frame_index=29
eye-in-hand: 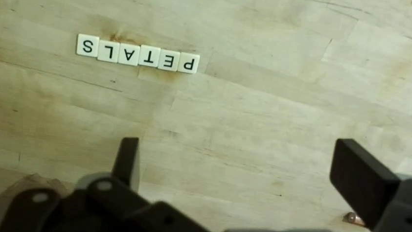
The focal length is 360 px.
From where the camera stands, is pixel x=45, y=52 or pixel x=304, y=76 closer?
Pixel x=45, y=52
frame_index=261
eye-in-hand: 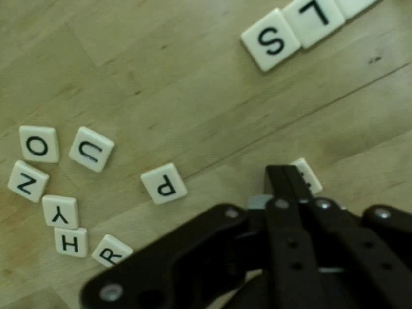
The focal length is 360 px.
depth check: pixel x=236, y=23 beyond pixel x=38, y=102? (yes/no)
No
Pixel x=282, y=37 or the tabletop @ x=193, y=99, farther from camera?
The tabletop @ x=193, y=99
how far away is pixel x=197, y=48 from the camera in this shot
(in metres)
0.158 metres
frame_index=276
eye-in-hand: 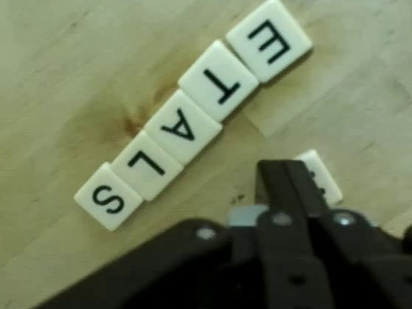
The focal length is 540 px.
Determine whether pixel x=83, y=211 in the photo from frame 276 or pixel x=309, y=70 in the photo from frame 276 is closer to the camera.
Pixel x=309, y=70 in the photo from frame 276
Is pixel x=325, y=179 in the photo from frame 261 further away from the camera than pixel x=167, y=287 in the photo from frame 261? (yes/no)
Yes
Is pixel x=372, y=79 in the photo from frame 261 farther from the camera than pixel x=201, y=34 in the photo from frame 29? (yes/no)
No
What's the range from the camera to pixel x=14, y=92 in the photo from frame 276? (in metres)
0.181 metres
